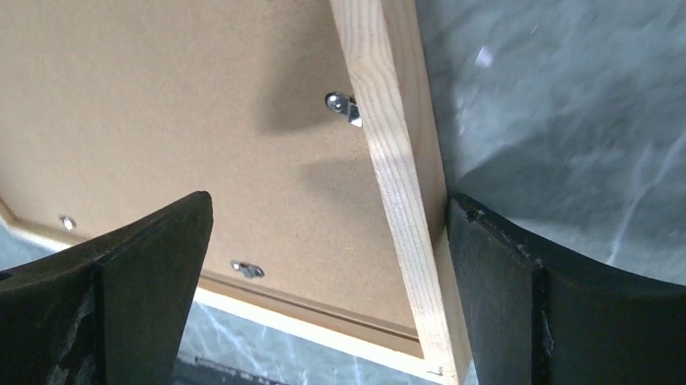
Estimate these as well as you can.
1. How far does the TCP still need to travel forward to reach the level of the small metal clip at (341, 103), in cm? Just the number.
2.1
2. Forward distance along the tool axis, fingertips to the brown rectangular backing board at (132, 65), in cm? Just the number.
6.4
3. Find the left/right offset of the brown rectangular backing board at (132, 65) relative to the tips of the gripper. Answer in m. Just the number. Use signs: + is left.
0.087
